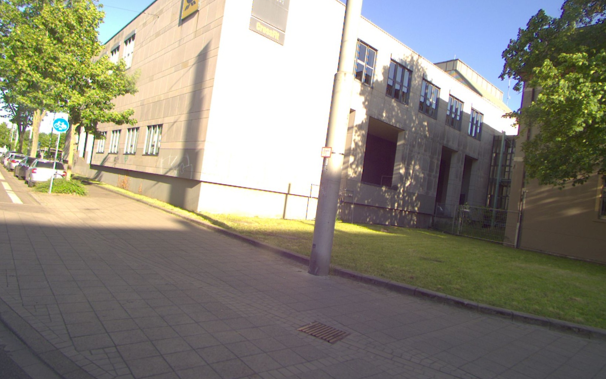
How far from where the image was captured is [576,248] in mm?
19074

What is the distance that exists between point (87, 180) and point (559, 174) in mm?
30825

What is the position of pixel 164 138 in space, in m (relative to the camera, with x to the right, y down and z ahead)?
(-7.25, -2.58, 19.04)

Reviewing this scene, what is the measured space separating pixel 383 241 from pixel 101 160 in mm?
23983

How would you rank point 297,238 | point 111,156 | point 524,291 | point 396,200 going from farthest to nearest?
point 111,156 → point 396,200 → point 297,238 → point 524,291

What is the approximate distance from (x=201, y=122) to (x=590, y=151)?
46.8 ft

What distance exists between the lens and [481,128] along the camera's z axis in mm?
32723

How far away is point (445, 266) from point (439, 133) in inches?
795

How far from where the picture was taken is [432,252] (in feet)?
41.0

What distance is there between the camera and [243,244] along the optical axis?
9886mm

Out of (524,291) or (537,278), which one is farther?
(537,278)

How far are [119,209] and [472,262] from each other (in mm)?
12653

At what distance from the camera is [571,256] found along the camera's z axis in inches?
756

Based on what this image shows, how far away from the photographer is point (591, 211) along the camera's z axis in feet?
61.6

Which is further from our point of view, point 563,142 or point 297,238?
point 563,142

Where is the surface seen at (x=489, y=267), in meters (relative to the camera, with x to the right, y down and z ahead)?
(5.47, 2.21, 10.87)

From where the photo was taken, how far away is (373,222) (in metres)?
23.6

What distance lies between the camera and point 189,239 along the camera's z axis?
9.39 m

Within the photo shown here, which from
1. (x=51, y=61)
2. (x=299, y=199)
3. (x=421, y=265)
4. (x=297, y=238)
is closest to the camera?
(x=421, y=265)

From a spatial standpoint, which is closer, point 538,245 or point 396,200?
point 538,245

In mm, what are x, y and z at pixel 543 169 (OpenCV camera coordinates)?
(8456, -689, 13034)

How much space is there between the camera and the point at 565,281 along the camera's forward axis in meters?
10.1

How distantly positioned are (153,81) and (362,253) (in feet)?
56.5
